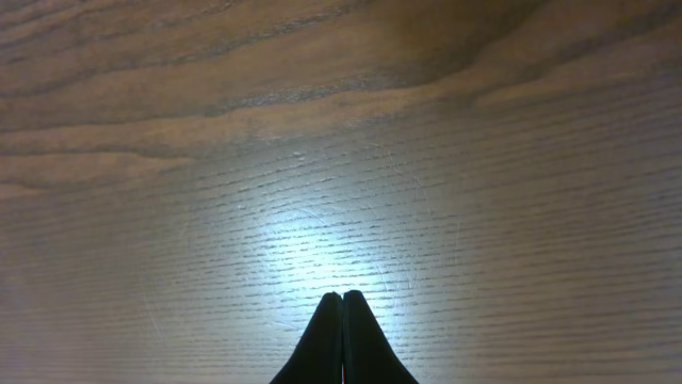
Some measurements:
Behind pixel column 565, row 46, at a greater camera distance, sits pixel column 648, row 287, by 26mm.
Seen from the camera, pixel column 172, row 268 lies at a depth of 202mm.
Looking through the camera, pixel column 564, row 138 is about 143mm away.
